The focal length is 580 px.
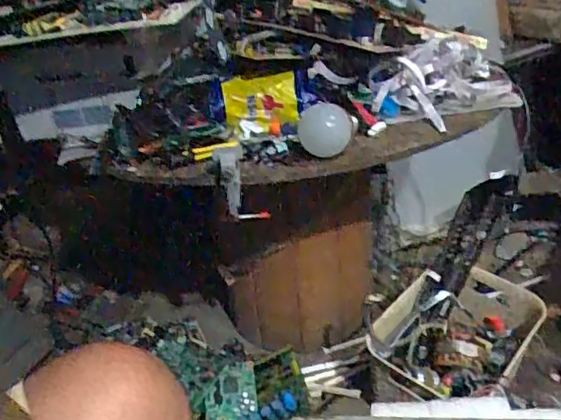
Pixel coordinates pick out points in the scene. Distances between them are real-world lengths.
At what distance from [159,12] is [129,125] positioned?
0.164 meters

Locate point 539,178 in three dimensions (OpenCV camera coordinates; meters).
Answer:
(0.752, -0.091, 1.690)

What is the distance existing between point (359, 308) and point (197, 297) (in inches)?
14.24

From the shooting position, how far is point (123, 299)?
1310 millimetres

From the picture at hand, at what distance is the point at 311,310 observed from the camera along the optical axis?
1.032 metres

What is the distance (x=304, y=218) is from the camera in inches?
37.64

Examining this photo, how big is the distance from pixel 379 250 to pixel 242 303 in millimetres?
353

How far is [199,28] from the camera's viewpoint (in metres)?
0.859

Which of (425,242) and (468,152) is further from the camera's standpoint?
(425,242)

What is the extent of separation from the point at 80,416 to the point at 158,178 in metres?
0.368

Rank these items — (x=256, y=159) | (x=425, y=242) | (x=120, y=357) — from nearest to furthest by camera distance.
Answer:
1. (x=120, y=357)
2. (x=256, y=159)
3. (x=425, y=242)

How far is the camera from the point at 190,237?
3.430ft

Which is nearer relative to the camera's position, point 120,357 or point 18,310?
point 120,357

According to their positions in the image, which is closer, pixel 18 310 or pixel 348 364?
pixel 348 364

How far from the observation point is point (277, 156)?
0.709 m

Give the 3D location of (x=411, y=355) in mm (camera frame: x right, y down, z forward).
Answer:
(208, 231, 926)

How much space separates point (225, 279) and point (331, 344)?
0.233 m

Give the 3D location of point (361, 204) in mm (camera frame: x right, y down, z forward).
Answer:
(186, -12, 1341)

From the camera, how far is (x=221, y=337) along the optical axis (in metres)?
1.149

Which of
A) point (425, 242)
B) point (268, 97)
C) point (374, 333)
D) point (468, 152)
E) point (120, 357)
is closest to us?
point (120, 357)

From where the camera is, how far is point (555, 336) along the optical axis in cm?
109.6

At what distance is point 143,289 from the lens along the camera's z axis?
1.275 meters

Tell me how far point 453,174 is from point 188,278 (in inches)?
24.50
